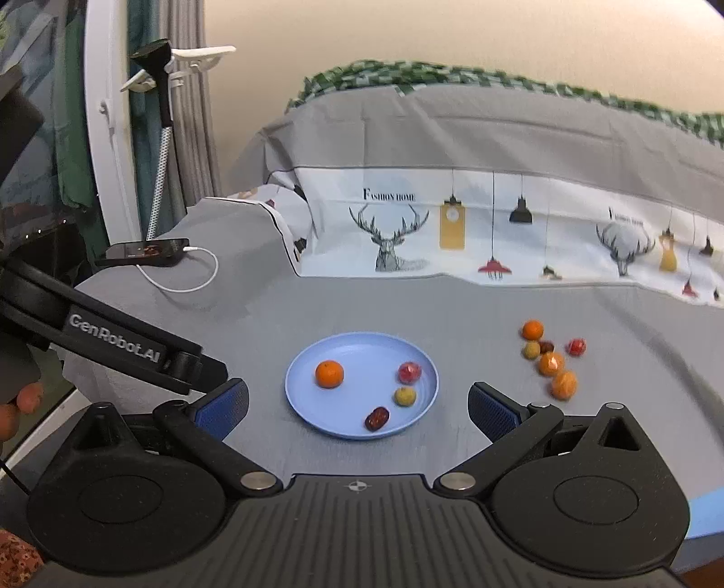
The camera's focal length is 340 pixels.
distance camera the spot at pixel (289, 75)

It's about 88 cm away.

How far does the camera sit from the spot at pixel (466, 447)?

Maybe 35 cm.

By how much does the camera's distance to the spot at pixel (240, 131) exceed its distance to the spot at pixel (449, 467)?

The spot at pixel (240, 131) is farther by 70 cm.

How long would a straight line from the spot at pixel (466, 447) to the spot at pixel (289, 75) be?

It's about 108 cm.

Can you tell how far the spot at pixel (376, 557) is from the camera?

Estimated at 4 cm.

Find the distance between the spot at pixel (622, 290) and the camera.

Estimated at 60 cm.

